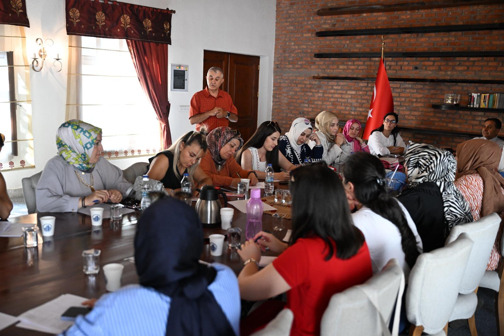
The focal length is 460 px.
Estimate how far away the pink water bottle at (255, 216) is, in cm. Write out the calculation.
Opposite edges: (253, 187), (252, 238)
Actual size ≈ 29.9 cm
Size in the image = √((253 − 252)² + (238 − 187)²) = 51 px
Distance = focal length × actual size ÷ size in the image = 460 × 29.9 ÷ 51 = 269.7 cm
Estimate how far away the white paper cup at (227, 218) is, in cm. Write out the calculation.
Opposite edges: (226, 207), (226, 229)
Actual size ≈ 12.8 cm
Size in the image = 229 − 207 = 22 px
Distance = focal length × actual size ÷ size in the image = 460 × 12.8 ÷ 22 = 267.6 cm
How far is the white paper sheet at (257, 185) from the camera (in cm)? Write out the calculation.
Opposite edges: (249, 186), (264, 186)
Actual size ≈ 13.0 cm
Size in the image = 264 − 249 = 15 px
Distance = focal length × actual size ÷ size in the image = 460 × 13.0 ÷ 15 = 398.7 cm
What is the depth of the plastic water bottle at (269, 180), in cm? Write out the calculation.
Opposite edges: (269, 163), (268, 196)
Actual size ≈ 26.4 cm
Size in the image = √((269 − 268)² + (196 − 163)²) = 33 px
Distance = focal length × actual size ÷ size in the image = 460 × 26.4 ÷ 33 = 368.0 cm
